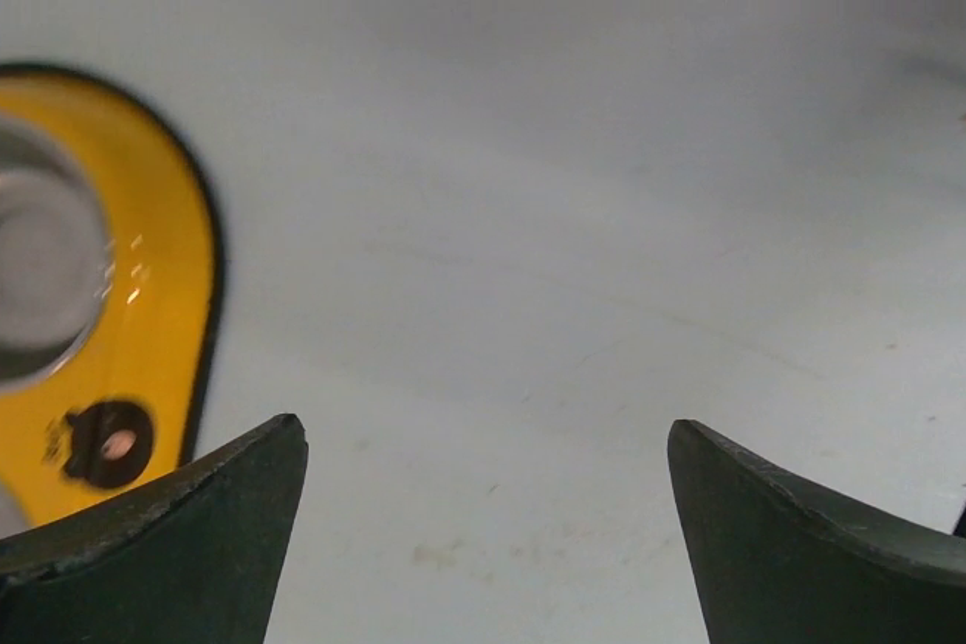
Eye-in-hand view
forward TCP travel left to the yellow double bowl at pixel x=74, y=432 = 9.1 centimeters.
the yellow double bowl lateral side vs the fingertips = Left.
